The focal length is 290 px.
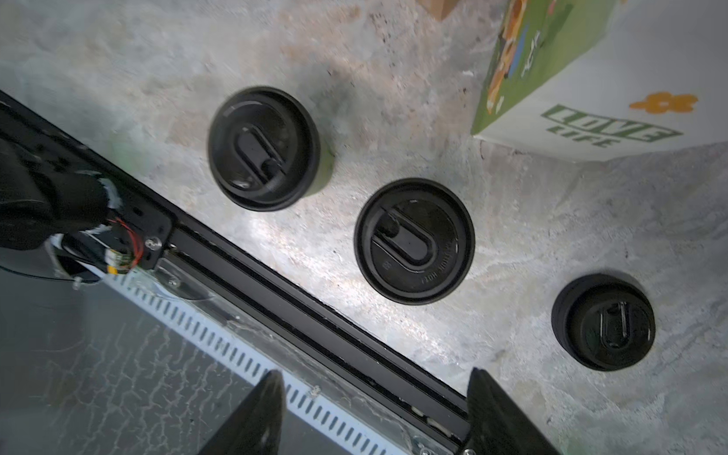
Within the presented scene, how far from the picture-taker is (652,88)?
0.128 metres

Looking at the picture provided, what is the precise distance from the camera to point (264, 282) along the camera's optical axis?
36.0cm

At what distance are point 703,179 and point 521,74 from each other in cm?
25.2

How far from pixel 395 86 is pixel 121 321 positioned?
432 millimetres

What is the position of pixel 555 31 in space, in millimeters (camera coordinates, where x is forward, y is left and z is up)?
(146, -99, 95)

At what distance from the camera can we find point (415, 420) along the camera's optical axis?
1.124 feet

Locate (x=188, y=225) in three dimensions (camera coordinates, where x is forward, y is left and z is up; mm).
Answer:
(368, 213, 2)

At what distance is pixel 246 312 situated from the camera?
36.2cm

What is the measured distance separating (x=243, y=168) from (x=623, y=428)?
0.448 m

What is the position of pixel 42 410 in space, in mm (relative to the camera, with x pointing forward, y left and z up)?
(419, 430, -229)

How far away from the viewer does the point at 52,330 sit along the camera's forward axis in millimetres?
404

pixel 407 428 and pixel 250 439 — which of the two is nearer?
pixel 250 439

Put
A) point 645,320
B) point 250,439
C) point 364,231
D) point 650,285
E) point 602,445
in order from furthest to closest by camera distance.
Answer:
point 602,445, point 650,285, point 645,320, point 364,231, point 250,439

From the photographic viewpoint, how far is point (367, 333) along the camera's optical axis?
34.6 cm

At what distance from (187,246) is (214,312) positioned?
0.082 m

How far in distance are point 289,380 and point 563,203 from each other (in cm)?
35.9

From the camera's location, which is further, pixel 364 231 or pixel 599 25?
pixel 364 231

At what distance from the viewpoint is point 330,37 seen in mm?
317

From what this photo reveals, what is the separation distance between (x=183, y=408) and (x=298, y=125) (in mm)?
376

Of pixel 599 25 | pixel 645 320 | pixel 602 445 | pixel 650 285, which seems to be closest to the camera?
pixel 599 25

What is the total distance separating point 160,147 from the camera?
1.181 ft

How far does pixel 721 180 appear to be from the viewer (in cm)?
27.3
